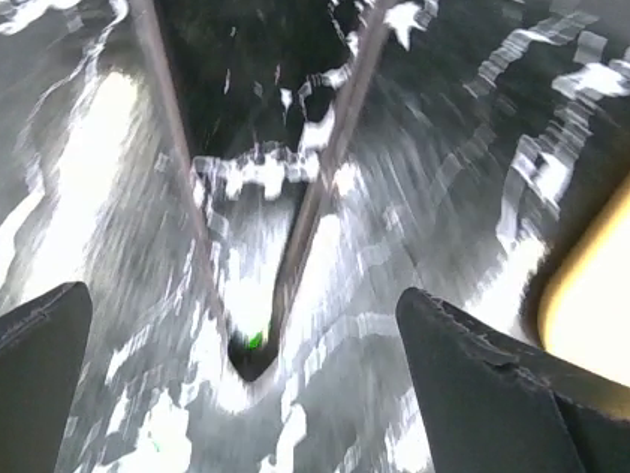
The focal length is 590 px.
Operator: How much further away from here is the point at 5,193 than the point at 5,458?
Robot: 11 cm.
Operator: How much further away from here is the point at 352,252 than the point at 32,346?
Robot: 13 cm.
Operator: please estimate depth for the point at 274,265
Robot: 23 cm.
